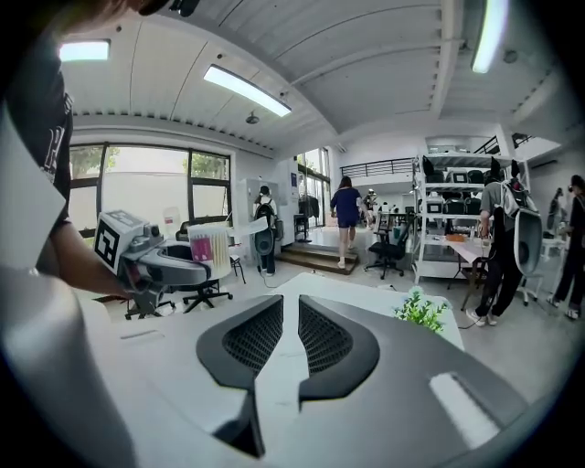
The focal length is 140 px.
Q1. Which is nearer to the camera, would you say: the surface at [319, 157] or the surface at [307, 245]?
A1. The surface at [307, 245]

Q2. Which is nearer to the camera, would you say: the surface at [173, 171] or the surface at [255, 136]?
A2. The surface at [173, 171]

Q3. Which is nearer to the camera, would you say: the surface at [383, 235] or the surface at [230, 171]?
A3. The surface at [383, 235]

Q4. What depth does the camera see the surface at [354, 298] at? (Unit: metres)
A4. 0.49 m

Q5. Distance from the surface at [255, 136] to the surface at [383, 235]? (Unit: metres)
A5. 3.28 m

